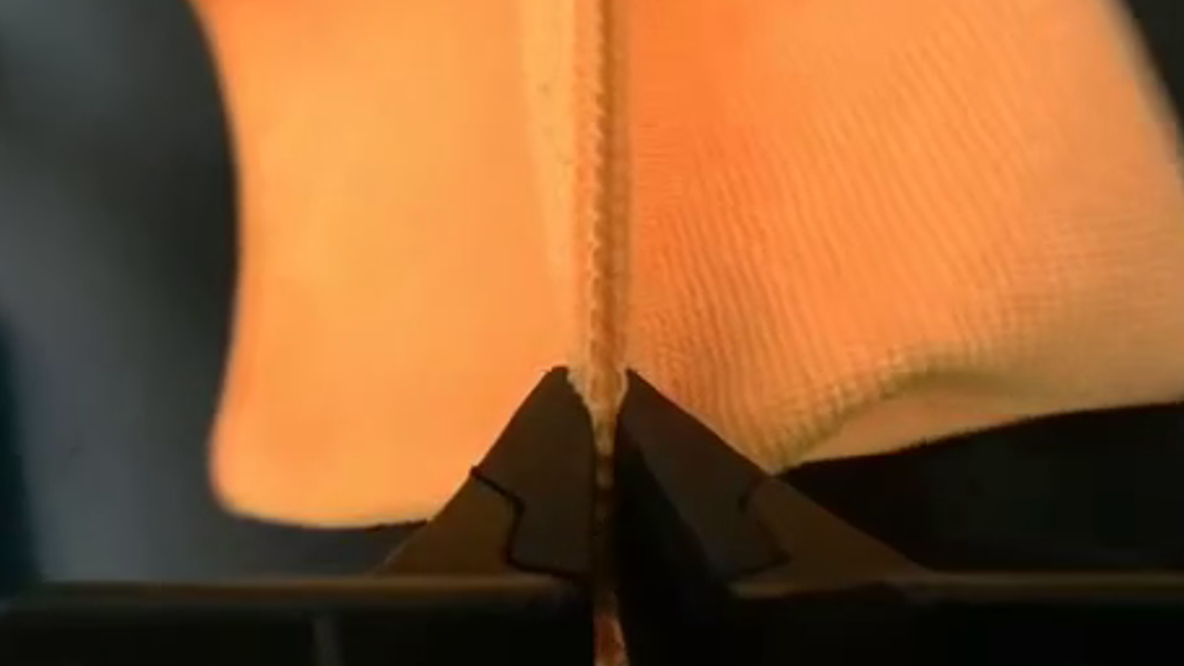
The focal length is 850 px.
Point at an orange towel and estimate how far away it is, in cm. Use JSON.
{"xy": [852, 154], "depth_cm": 13.9}
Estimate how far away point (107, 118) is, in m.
0.277
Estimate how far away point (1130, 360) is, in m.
0.118
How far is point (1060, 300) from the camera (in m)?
0.120
